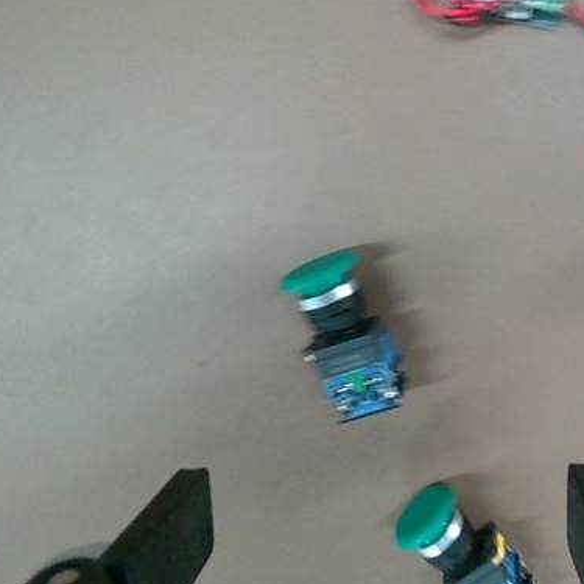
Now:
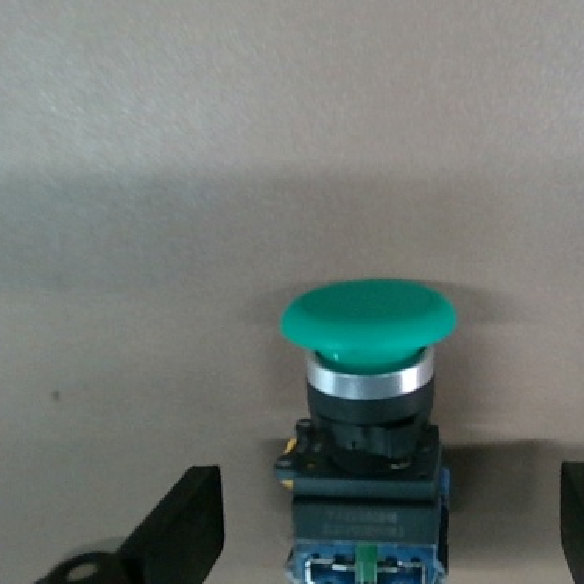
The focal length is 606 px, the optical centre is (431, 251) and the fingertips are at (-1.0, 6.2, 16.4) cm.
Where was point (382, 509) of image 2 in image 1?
[352, 353]
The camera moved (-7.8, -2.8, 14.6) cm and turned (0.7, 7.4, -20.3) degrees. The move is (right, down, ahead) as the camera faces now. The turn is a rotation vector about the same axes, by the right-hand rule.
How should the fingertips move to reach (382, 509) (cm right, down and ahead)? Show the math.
In image 1: (352, 353)
Lens distortion: small
With the camera's turn undone = (352, 353) rotated by (-0.7, -7.4, 20.3) degrees = (239, 315)
Parallax in y = 315 − 509 = -194 px
Pixels from centre = 315 − 251 = 64 px
Depth = (focal length × move down − pixels from centre × move ahead) / parallax = (606 × (-2.8) − 64 × 14.6) / (-194) = (-1696.8 − 934.4) / (-194) = -2631.2 / (-194) = 13.6 cm
Right of the camera = (x − centre x) × depth / focal length = (382 − 431) × 13.6 / 606 = -1.1 cm
Down from the camera = (y − centre y) × depth / focal length = (509 − 251) × 13.6 / 606 = 5.8 cm
From the fingertips = (right, down, depth) − fingertips = (-1.1, 5.8, 13.6) − (-1.0, 6.2, 16.4) = (-0.1, -0.4, -2.8) cm
Between the fingers? maybe
